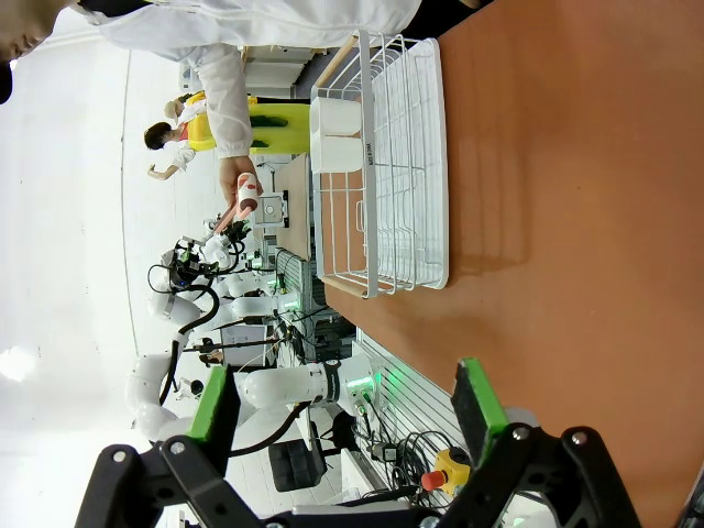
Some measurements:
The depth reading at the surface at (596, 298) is thirty-seven centimetres.
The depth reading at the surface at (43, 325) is three hundred thirty-six centimetres.
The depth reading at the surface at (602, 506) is seven centimetres.
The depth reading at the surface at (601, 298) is thirty-six centimetres.
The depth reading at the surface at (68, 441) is three hundred forty-nine centimetres.
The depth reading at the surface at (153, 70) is three hundred fifty-five centimetres.
